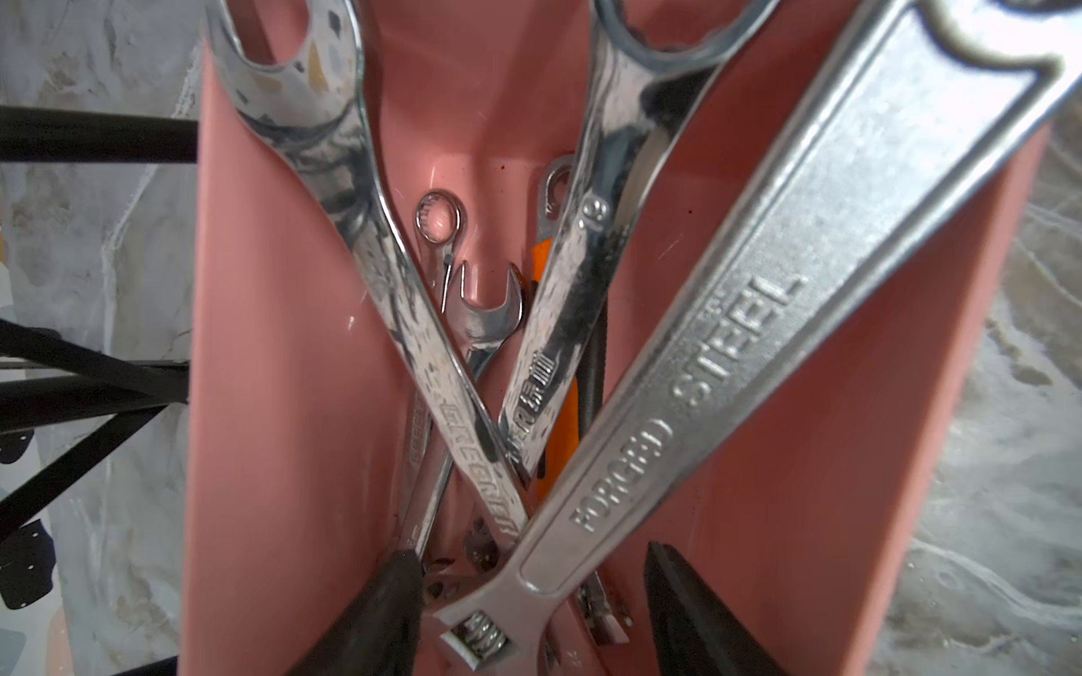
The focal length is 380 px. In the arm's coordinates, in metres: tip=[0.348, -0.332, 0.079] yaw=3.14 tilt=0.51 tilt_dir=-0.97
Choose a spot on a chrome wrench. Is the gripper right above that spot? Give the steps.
Chrome wrench: pixel (482, 327)
Spot straight below the gripper: (541, 554)
Offset right in the image ≈ -0.039 m
Offset up in the image ≈ 0.056 m
Image right, in the arm's axes = (cos(yaw), sin(yaw)) = (cos(3.14), sin(3.14)) = (-1.000, 0.002)
Image up, in the arm's axes = (-sin(yaw), cos(yaw)) = (-0.002, -1.000)
Move = offset right × image right + offset up × image up = -0.039 × (-1.000, 0.002) + 0.056 × (-0.002, -1.000) = (0.039, -0.056) m
New position = tip + move = (0.348, -0.332) + (0.039, -0.056) = (0.387, -0.388) m
Distance to move = √(0.039² + (-0.056)²) = 0.068 m
Lined up (within 0.02 m)? 0.068 ≥ 0.02, so no
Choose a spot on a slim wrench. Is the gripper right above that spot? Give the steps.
Slim wrench: pixel (941, 80)
Spot straight below the gripper: (541, 554)
Offset right in the image ≈ 0.062 m
Offset up in the image ≈ 0.084 m
Image right, in the arm's axes = (cos(yaw), sin(yaw)) = (cos(3.14), sin(3.14)) = (-1.000, 0.002)
Image up, in the arm's axes = (-sin(yaw), cos(yaw)) = (-0.002, -1.000)
Move = offset right × image right + offset up × image up = 0.062 × (-1.000, 0.002) + 0.084 × (-0.002, -1.000) = (-0.062, -0.084) m
New position = tip + move = (0.348, -0.332) + (-0.062, -0.084) = (0.286, -0.416) m
Distance to move = √((-0.062)² + (-0.084)²) = 0.104 m
Lined up (within 0.02 m)? 0.104 ≥ 0.02, so no
